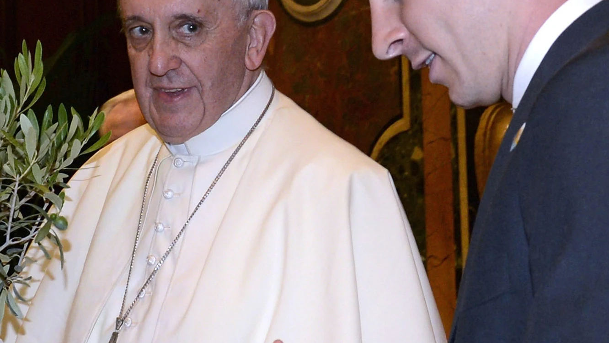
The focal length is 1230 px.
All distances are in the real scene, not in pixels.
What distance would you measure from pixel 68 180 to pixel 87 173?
0.07 meters

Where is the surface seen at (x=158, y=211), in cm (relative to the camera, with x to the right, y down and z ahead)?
(-30, 8, 248)

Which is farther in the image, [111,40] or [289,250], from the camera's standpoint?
[111,40]

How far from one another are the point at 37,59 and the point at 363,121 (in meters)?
3.72

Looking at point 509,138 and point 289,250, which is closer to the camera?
point 509,138

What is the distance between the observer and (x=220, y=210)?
2389mm

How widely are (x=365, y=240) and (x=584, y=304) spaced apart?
1.08 metres

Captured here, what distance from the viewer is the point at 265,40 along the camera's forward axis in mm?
2433

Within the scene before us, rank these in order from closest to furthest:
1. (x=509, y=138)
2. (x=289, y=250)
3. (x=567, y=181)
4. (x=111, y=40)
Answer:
(x=567, y=181)
(x=509, y=138)
(x=289, y=250)
(x=111, y=40)

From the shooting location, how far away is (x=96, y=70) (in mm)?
6880

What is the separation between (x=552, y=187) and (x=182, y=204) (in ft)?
4.40

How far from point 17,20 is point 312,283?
6.01m

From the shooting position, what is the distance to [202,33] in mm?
2326

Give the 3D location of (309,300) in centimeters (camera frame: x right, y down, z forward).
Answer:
(1, 22, 214)

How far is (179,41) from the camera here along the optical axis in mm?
2317

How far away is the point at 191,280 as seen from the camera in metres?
2.28

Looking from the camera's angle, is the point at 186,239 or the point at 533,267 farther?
the point at 186,239

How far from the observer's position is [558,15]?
57.0 inches

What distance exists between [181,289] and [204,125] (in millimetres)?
329

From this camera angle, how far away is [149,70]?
7.58 ft

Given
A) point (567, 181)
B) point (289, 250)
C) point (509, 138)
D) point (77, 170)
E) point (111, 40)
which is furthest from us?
point (111, 40)

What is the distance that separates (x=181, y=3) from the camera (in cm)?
231

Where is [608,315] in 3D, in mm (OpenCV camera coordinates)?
(271, 129, 1133)
